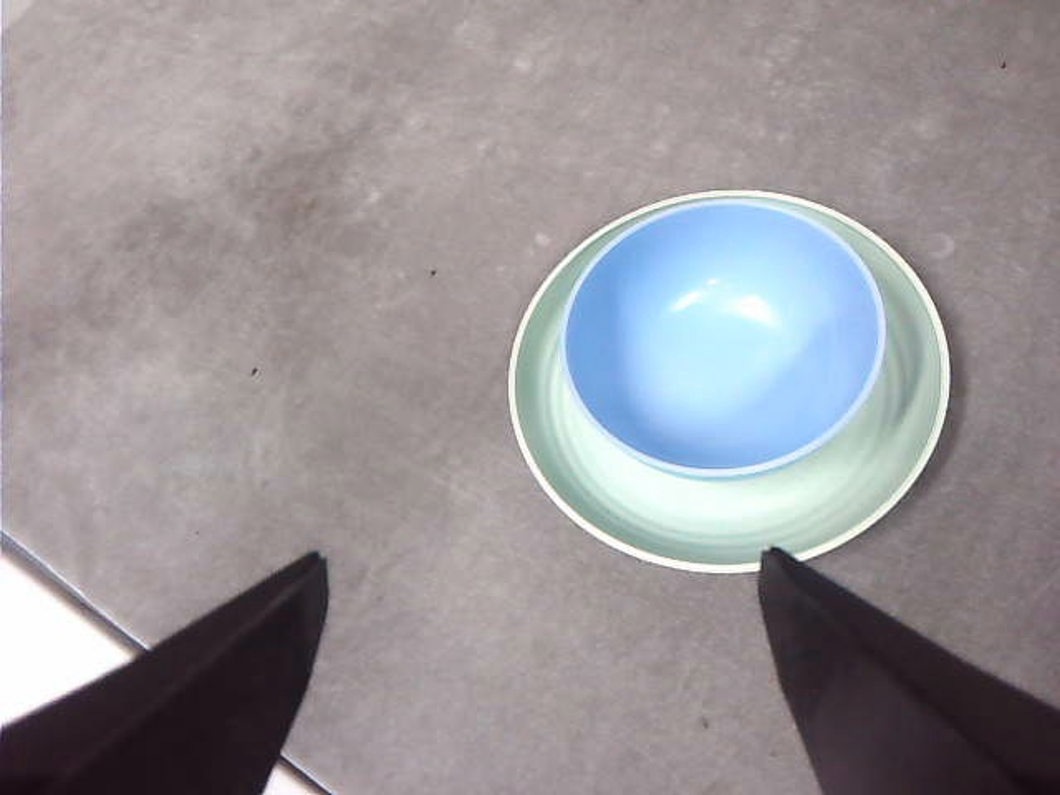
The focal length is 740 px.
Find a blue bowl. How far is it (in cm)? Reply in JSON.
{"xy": [726, 327], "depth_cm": 38.8}
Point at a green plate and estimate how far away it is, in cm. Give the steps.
Pixel: (807, 505)
Edge pixels: (509, 380), (948, 380)
Size in the image = 948 - 509 = 439 px
Real size ≈ 20.0 cm
Depth = focal length × real size / size in the image = 740 × 20.0 / 439 = 33.7 cm
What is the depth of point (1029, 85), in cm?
40.7
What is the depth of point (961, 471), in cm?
33.1
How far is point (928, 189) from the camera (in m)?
0.395
